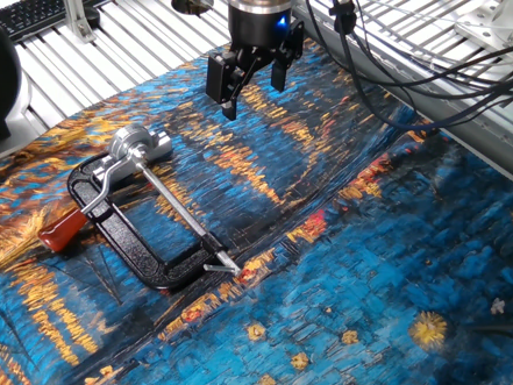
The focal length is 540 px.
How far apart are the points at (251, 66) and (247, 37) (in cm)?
4.6
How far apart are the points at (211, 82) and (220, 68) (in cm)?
3.6
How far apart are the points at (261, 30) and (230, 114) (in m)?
0.13
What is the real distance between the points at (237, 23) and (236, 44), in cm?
2.8
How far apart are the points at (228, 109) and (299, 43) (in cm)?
12.8
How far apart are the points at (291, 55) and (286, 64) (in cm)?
1.6
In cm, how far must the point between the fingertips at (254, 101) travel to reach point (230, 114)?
4.9
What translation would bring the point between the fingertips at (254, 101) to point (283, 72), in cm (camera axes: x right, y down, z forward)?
3.9, -3.7, -1.2
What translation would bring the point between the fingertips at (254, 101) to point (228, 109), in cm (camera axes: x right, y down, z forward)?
-3.5, 1.8, -3.9
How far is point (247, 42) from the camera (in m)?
0.63
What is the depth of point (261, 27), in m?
0.61
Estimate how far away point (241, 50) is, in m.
0.64
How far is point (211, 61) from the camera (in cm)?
64.4
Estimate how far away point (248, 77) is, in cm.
67.2
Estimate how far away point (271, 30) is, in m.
0.62
